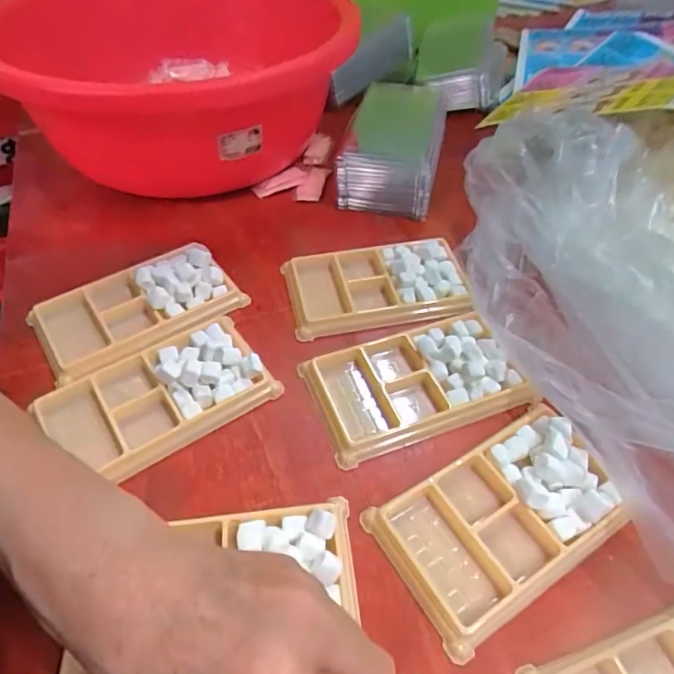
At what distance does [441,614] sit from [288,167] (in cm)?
37.1

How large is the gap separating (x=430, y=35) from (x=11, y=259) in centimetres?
45.8

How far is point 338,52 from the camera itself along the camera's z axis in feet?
1.195

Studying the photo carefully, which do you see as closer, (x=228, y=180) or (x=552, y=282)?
(x=552, y=282)

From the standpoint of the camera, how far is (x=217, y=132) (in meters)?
0.373

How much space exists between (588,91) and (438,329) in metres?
0.264

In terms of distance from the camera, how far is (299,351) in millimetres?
350

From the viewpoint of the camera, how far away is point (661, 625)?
0.229 metres

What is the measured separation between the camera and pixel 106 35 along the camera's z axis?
52.7 cm

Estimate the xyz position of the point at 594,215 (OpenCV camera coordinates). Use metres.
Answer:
(0.173, -0.081, 0.340)

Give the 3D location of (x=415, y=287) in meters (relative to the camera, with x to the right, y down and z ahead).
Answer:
(0.056, -0.035, 0.365)

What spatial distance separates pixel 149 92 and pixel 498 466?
31.5 centimetres

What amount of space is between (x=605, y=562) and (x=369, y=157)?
1.039ft

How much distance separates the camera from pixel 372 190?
422 millimetres

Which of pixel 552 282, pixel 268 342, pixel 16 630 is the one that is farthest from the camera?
pixel 268 342

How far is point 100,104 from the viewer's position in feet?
1.114

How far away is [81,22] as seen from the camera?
511 millimetres

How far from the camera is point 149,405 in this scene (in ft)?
1.030

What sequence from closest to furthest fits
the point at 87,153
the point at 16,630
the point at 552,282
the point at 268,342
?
the point at 16,630 < the point at 552,282 < the point at 268,342 < the point at 87,153

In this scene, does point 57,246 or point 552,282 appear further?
point 57,246

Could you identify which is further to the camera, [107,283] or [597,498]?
[107,283]

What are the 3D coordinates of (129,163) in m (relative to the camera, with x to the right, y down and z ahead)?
(-0.164, -0.137, 0.399)

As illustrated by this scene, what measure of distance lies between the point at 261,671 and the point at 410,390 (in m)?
0.195
